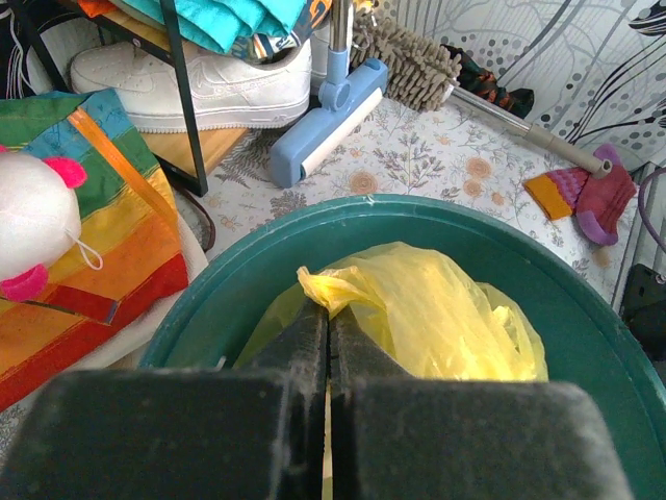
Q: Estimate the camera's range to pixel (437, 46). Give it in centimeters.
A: Depth: 61.0 cm.
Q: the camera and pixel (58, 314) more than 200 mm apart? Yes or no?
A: yes
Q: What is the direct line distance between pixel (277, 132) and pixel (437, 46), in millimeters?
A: Estimated: 280 mm.
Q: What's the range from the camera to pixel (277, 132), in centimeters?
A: 57.5 cm from the camera.
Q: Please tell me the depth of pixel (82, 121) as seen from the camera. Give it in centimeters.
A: The camera is 43.4 cm from pixel (82, 121).
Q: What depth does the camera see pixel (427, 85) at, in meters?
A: Around 0.607 m.
